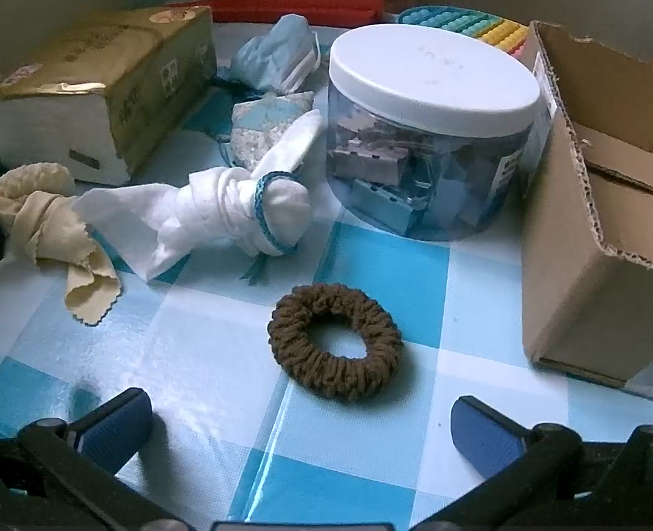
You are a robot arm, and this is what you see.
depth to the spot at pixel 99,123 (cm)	19.5
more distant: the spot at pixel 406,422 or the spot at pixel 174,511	spot at pixel 406,422
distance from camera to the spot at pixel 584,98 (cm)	27.9
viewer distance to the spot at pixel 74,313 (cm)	16.9
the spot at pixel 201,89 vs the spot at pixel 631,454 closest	spot at pixel 631,454
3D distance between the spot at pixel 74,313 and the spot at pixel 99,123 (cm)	9.2
